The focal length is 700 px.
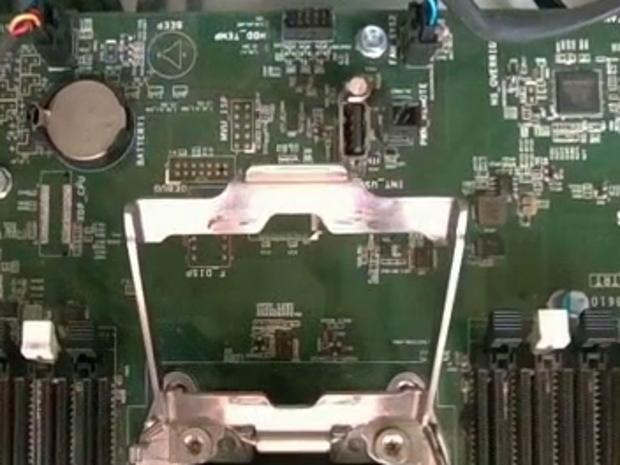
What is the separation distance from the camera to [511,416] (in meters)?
0.167

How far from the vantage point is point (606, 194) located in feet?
0.590

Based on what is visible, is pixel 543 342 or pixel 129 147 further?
pixel 129 147

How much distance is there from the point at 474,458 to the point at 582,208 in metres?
0.067

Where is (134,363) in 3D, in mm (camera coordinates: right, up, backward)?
(-43, -32, -167)

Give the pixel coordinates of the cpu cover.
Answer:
(295, 205)

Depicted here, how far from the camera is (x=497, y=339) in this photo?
15.4 cm

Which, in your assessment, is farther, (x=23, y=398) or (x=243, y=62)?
(x=243, y=62)

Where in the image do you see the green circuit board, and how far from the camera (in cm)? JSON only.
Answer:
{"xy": [550, 233], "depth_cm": 17.8}

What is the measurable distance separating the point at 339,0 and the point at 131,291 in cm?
9.7

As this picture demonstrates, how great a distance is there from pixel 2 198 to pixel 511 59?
133mm

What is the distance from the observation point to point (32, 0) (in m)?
0.162

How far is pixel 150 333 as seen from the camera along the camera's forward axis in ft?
0.549

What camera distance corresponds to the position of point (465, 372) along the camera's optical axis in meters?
0.170

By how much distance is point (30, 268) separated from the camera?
17.0 cm

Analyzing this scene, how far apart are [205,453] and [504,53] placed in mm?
124

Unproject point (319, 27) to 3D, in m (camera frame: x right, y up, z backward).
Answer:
(0.002, 0.050, -0.180)

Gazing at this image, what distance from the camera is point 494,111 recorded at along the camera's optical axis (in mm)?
182
